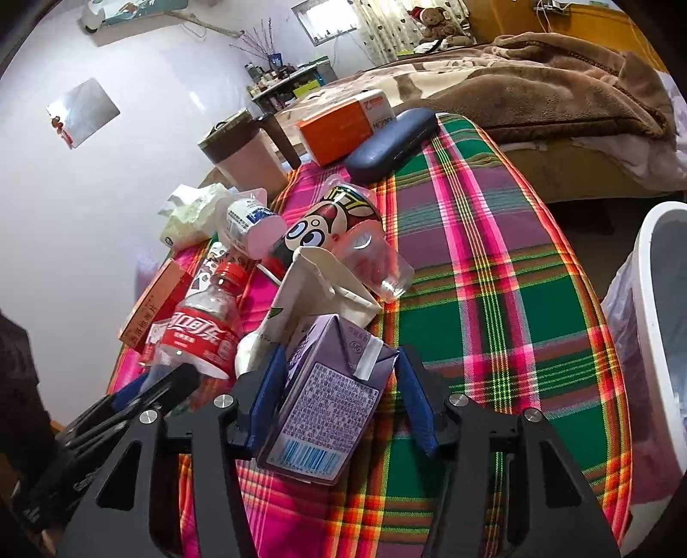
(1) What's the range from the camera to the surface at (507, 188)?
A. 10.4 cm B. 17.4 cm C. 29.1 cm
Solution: B
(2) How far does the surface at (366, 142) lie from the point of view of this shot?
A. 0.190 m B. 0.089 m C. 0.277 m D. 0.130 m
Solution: C
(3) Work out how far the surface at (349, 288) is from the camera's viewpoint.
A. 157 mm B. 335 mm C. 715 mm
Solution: A
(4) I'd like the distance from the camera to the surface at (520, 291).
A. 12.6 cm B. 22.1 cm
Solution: A
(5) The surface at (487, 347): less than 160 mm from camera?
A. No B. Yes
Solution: B
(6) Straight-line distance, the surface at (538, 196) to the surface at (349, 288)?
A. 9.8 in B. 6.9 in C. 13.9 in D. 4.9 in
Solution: B
